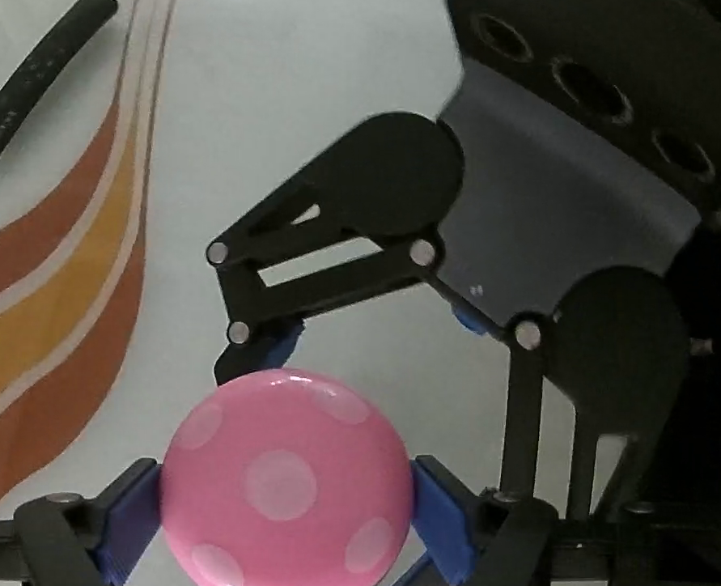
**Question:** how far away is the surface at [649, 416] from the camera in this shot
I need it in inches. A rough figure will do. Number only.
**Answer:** 6

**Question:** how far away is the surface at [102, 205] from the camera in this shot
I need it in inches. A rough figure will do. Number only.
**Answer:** 13

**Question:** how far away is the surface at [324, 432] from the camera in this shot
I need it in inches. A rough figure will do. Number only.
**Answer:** 5

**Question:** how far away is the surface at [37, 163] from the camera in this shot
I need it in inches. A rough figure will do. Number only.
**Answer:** 13

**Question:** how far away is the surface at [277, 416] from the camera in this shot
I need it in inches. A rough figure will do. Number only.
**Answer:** 5

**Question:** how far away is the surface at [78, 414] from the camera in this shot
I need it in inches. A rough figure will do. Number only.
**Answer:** 11

